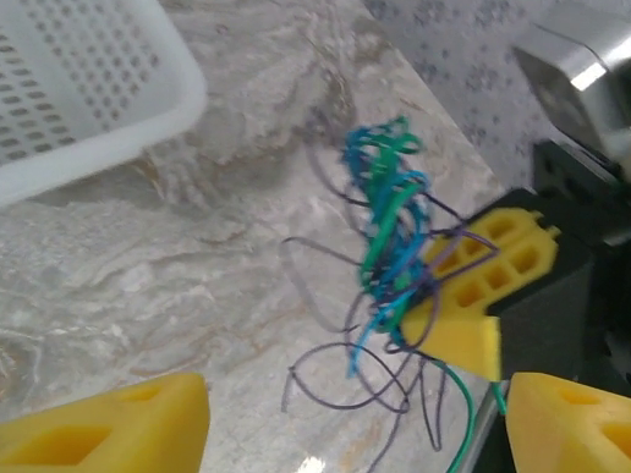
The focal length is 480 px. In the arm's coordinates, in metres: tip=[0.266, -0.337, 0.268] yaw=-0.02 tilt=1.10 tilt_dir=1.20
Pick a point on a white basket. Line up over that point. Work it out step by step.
White basket: pixel (77, 75)
Spot straight below the gripper: (112, 468)
Gap right in the picture ≈ -0.088 m
Gap up in the picture ≈ 0.233 m
Picture right, in the arm's axes = (cos(yaw), sin(yaw)) = (cos(-0.02), sin(-0.02)) = (1.000, -0.020)
Picture up, in the arm's axes = (-sin(yaw), cos(yaw)) = (0.020, 1.000)
Move = gap right · picture right + gap up · picture up = -0.088 · (1.000, -0.020) + 0.233 · (0.020, 1.000) = (-0.083, 0.235) m
New position = tip + move = (0.266, -0.337) + (-0.083, 0.235) = (0.183, -0.102) m
Length of the move = √((-0.083)² + 0.235²) = 0.249 m
Already lined up (within 0.02 m)? 0.249 ≥ 0.02, so no
